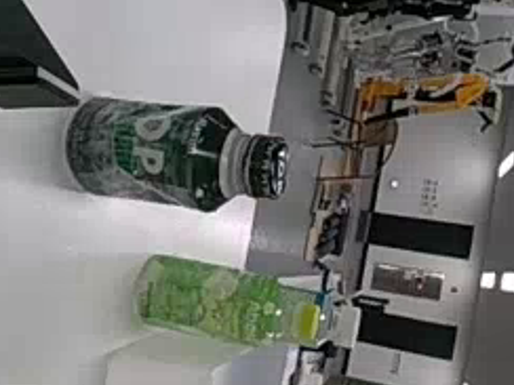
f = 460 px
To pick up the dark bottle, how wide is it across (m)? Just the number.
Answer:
0.056
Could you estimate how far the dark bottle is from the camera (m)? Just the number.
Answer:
0.254
